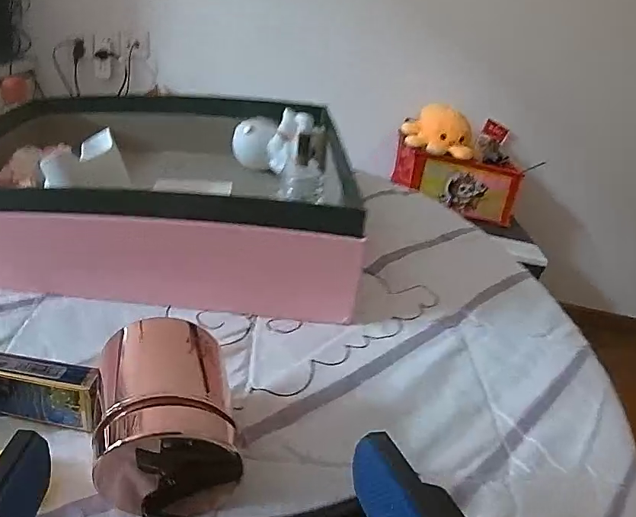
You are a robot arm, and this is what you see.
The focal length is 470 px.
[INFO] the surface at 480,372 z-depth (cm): 21
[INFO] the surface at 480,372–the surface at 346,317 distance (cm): 7
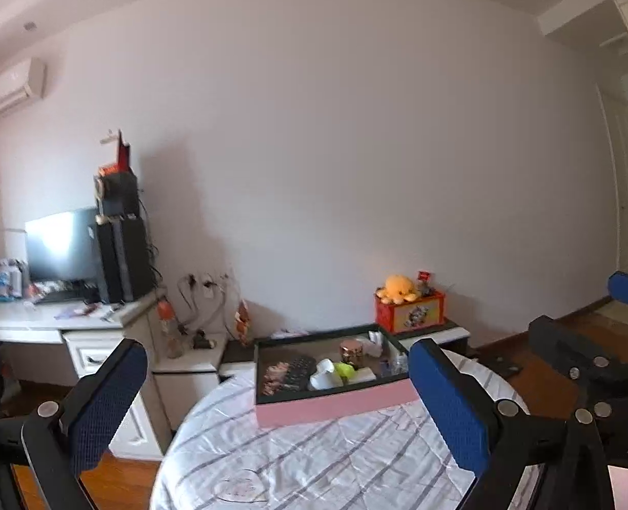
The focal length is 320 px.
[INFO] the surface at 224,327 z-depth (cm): 156
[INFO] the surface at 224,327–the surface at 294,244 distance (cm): 56
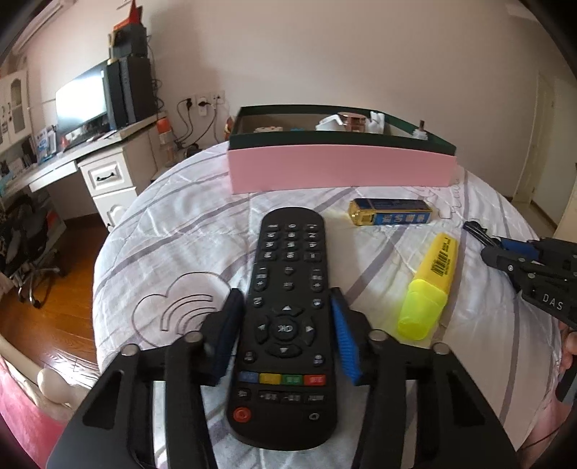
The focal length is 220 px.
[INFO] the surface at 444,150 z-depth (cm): 21
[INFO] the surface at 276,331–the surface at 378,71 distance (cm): 153
